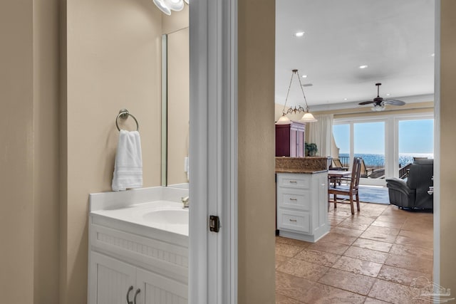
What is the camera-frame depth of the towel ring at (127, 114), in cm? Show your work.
Edge pixels: (115, 121), (138, 121)
Physical span across the line of sight ~ 16.2 cm
Apparent span = 138 - 115 = 23 px
Focal length ~ 270 px
Depth = focal length * physical span / apparent span = 270 * 16.2 / 23 = 190.2 cm
